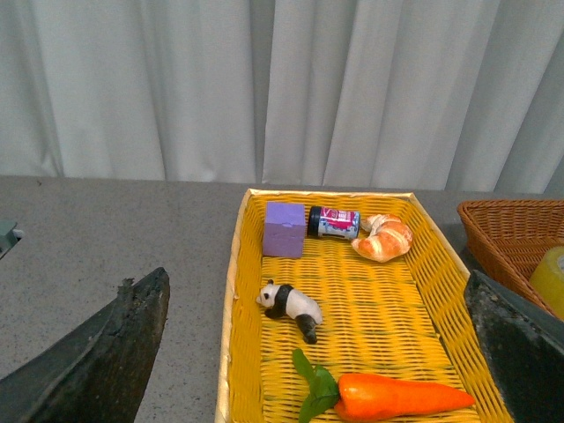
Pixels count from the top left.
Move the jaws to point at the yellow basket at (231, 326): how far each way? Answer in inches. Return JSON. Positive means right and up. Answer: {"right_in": -2.3, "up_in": -7.6}
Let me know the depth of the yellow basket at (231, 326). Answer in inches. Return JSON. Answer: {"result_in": 13.3}
